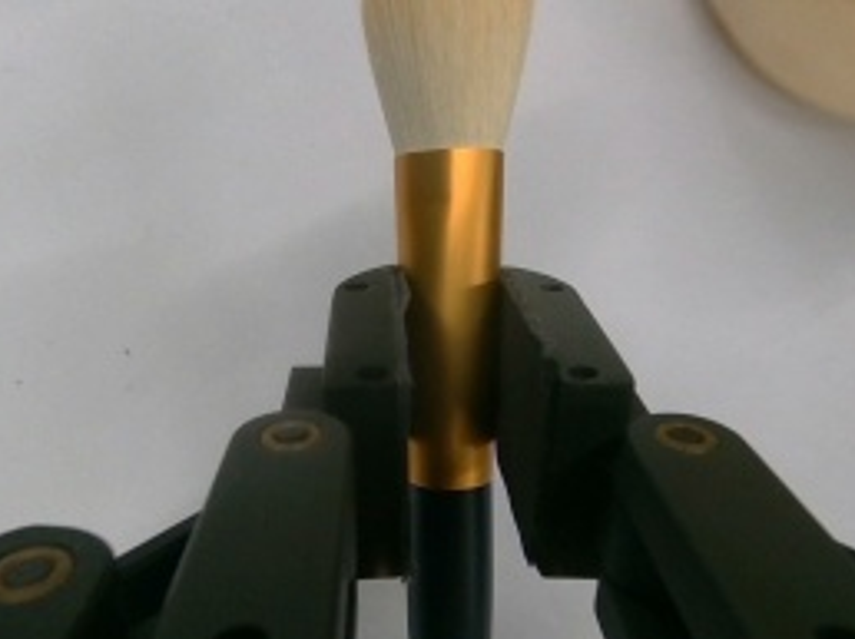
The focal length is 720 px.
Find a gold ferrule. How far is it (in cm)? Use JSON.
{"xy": [449, 177], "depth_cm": 9.6}
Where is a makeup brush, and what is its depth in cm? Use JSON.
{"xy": [445, 41], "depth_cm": 9.2}
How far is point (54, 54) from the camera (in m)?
0.158
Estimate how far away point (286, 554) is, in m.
0.061
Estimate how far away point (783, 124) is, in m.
0.181
